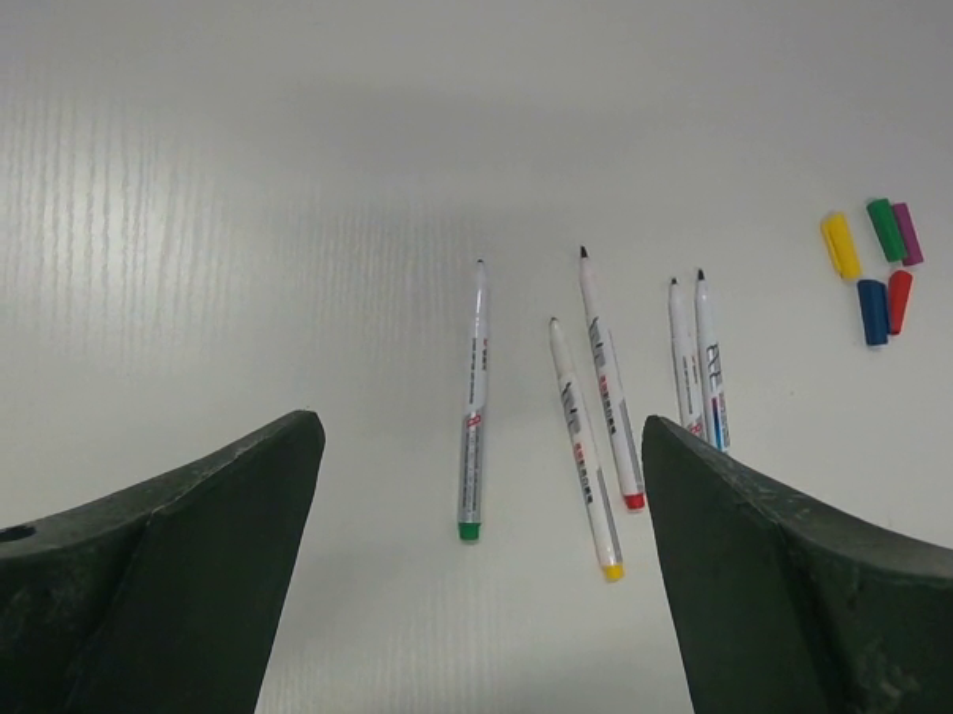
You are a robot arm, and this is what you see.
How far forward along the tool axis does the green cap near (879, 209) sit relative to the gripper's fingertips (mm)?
About 248 millimetres along the axis.
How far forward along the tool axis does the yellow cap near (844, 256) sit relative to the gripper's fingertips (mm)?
About 211 millimetres along the axis.
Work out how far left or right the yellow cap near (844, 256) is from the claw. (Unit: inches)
I'd say 8 inches right.
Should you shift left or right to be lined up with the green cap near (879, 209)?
My answer: right.
